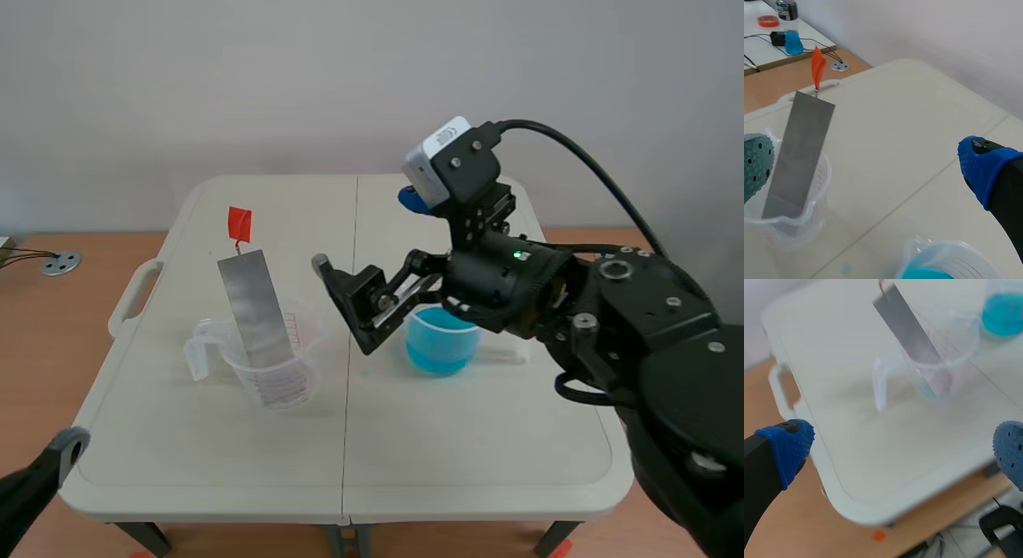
**Question:** How far from the camera would you say the surface at 800,518 is, in centimetres? Reply in plain English.
**Answer:** It's roughly 50.0 centimeters from the lens.

**Question:** How far from the camera would you say the surface at 782,310 is, in centimetres? Reply in plain English.
**Answer:** It's roughly 50.5 centimeters from the lens.

**Question:** How far from the camera would you say the surface at 941,322 is, in centimetres? Reply in plain English.
**Answer:** It's roughly 40.9 centimeters from the lens.

**Question:** How far from the camera would you say the surface at 933,544 is, in centimetres? Reply in plain English.
**Answer:** It's roughly 99.3 centimeters from the lens.

